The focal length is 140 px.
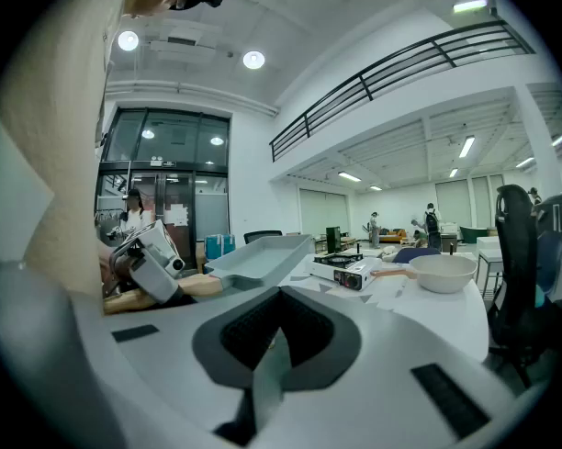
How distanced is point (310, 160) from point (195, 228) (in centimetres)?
451.6

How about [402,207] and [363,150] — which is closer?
[363,150]

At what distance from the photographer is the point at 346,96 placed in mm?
2733

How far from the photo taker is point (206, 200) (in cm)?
474.6

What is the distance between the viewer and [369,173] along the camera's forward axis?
5.60m

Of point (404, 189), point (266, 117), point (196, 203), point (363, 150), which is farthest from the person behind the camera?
point (404, 189)

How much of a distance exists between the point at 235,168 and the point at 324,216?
549.1cm

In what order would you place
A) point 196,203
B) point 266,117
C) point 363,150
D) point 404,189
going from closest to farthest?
point 363,150
point 196,203
point 266,117
point 404,189

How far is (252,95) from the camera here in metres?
4.29

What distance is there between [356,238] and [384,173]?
17.314 feet

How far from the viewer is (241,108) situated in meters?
4.85

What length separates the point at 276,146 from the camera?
17.703ft

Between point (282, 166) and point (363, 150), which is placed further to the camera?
point (282, 166)

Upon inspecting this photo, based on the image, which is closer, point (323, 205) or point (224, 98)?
point (224, 98)

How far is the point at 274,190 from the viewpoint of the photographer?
5871 mm

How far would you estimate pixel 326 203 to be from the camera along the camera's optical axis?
7973 millimetres

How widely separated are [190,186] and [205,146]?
1.74 meters

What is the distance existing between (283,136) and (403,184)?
7684 mm

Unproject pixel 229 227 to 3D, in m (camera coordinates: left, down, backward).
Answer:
(1.992, 0.113, -5.130)

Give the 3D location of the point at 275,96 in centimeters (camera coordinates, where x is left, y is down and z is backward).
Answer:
(20.9, -537.2, -453.8)

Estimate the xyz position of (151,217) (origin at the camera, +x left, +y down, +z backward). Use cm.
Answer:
(435.2, -20.7, -366.4)

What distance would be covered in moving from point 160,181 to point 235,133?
339.0cm

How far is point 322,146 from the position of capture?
3.35m
